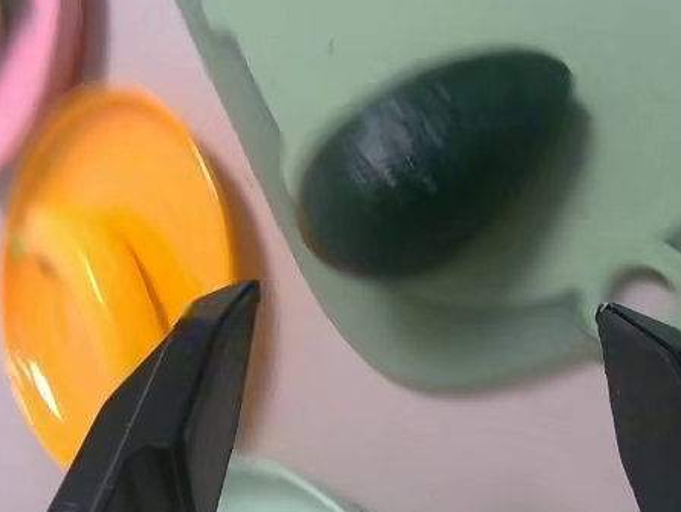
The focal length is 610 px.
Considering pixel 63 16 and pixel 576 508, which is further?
pixel 63 16

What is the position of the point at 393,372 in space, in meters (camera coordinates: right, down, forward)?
(0.021, 0.045, 0.232)

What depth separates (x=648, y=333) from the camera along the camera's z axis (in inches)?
3.95

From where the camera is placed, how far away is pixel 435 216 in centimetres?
16.2

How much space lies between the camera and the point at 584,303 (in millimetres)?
188

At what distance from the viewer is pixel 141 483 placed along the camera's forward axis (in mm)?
80

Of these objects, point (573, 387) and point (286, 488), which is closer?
point (573, 387)

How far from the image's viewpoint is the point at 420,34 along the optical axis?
0.754 feet

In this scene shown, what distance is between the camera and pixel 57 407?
0.356m

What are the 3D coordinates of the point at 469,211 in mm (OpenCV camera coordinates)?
(35, -12, 161)

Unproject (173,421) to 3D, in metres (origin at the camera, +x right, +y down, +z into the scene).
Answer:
(-0.023, 0.023, 0.083)

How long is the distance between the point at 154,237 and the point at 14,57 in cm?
18.8

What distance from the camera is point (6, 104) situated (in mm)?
410

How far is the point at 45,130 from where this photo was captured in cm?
34.5

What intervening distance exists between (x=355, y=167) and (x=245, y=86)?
0.136 meters

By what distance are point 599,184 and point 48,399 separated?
324 millimetres

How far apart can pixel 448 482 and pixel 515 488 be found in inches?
1.04

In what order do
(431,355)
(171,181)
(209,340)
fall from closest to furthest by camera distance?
1. (209,340)
2. (431,355)
3. (171,181)

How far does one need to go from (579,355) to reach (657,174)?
6.1 cm

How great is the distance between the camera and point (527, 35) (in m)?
0.204

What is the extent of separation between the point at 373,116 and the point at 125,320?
0.183 metres

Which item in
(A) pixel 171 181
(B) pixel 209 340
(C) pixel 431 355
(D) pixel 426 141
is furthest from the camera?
(A) pixel 171 181
